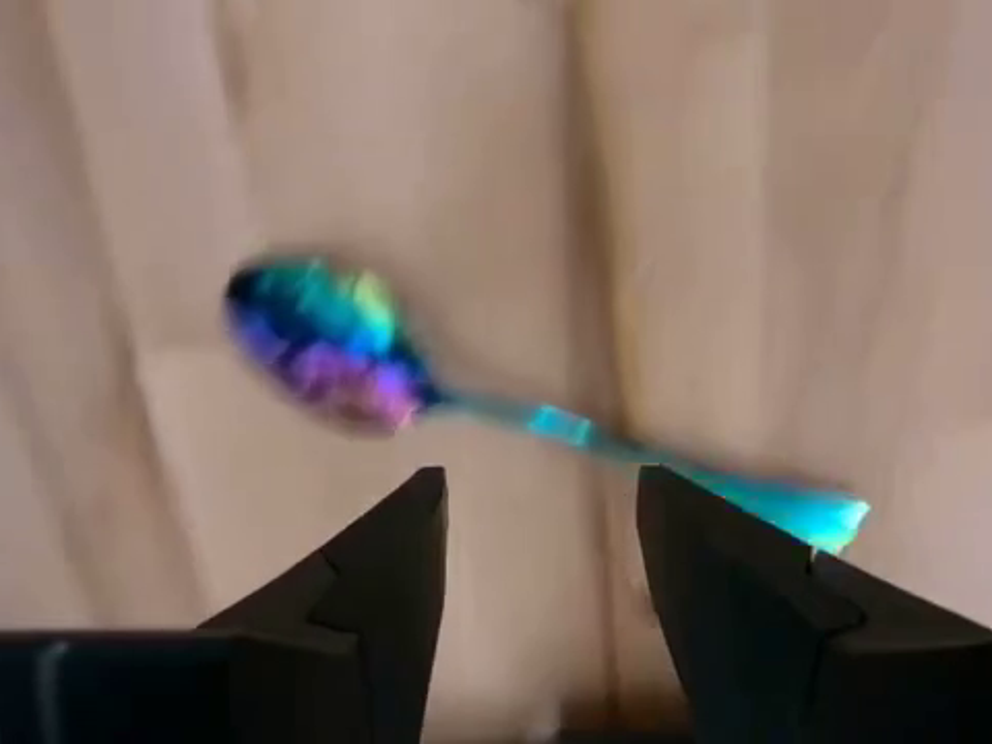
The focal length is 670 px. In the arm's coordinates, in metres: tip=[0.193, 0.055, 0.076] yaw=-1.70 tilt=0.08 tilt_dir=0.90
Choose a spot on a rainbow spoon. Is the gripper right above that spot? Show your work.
Rainbow spoon: pixel (515, 412)
Where the gripper would land: (547, 344)
Gap right in the image ≈ -0.009 m
Gap up in the image ≈ -0.021 m
Image right, in the arm's axes = (cos(yaw), sin(yaw)) = (cos(-1.70), sin(-1.70)) = (-0.129, -0.992)
Image up, in the arm's axes = (-sin(yaw), cos(yaw)) = (0.992, -0.129)
Move = gap right * image right + gap up * image up = -0.009 * (-0.129, -0.992) + (-0.021) * (0.992, -0.129) = (-0.020, 0.012) m
New position = tip + move = (0.193, 0.055) + (-0.020, 0.012) = (0.173, 0.067) m
Distance to move = sqrt((-0.020)^2 + 0.012^2) = 0.023 m
Lined up (within 0.02 m)? 0.023 >= 0.02, so no
